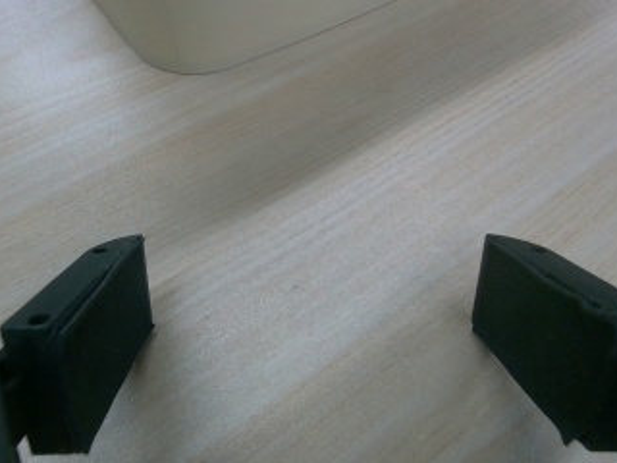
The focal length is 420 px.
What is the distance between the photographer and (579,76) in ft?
0.51

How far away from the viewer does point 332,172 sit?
128mm

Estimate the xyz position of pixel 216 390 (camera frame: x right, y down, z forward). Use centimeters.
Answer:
(-2.1, 3.7, 9.6)

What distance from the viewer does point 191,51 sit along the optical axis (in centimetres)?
13.5

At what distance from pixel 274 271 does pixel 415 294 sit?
0.04 m

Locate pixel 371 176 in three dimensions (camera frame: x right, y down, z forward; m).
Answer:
(0.019, -0.017, 0.128)

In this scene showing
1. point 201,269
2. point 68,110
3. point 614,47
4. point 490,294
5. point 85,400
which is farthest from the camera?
point 614,47

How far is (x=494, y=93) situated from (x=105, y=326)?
14.3 cm

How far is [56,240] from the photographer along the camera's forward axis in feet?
0.36

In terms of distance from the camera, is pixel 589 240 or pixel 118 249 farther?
pixel 589 240

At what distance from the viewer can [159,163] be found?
0.12m

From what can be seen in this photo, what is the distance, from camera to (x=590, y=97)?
0.497 ft

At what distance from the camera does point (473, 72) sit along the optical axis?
0.15m

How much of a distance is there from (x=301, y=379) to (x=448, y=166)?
0.257 ft

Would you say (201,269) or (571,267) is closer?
(571,267)

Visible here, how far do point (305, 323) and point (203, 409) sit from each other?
3.1 centimetres

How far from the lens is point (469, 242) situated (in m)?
0.12

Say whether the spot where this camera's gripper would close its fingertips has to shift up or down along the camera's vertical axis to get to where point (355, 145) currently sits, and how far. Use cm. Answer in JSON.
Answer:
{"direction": "up", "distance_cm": 3.5}

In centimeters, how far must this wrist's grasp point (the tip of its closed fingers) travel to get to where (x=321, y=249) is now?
0.3

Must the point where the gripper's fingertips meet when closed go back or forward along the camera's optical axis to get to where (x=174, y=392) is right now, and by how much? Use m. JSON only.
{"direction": "back", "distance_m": 0.019}

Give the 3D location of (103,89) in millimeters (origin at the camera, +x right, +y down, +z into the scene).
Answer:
(-70, -49, 139)

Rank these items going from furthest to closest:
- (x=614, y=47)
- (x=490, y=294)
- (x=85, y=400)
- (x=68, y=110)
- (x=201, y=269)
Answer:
(x=614, y=47) > (x=68, y=110) > (x=201, y=269) > (x=490, y=294) > (x=85, y=400)

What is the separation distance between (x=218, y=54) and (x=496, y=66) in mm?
100

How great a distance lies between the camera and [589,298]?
65mm

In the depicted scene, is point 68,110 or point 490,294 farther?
point 68,110

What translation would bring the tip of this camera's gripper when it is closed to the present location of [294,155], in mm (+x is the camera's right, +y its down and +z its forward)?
(-7, -31, 17)

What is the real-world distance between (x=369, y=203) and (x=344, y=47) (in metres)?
0.07
